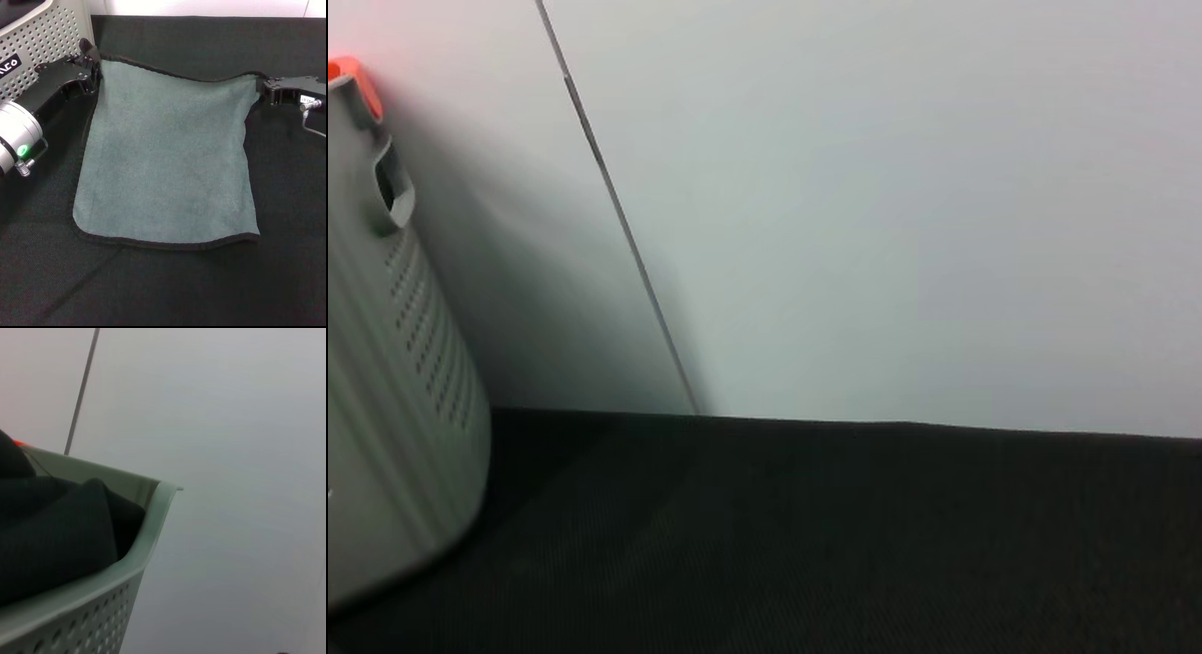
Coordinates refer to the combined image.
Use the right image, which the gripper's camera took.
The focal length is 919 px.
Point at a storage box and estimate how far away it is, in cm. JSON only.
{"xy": [343, 349], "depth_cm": 37.1}
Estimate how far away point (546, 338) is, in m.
0.565
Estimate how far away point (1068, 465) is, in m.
0.415
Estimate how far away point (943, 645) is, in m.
0.340
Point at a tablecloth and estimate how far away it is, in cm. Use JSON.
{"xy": [846, 565], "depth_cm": 39.3}
